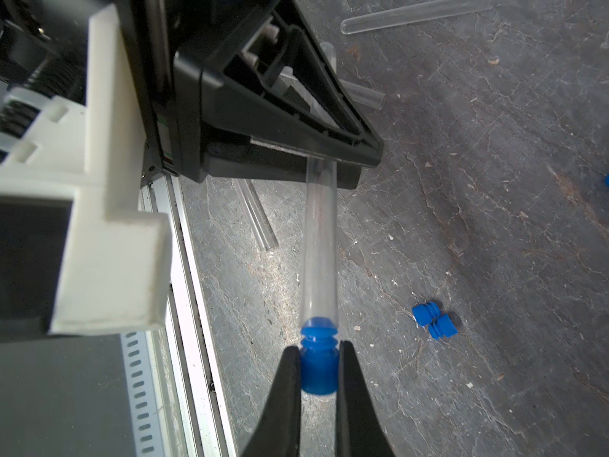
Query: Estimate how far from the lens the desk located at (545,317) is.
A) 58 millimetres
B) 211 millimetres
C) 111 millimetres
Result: B
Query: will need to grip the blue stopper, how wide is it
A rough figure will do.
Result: 14 millimetres.
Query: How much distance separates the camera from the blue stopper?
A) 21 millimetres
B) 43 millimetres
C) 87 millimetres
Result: C
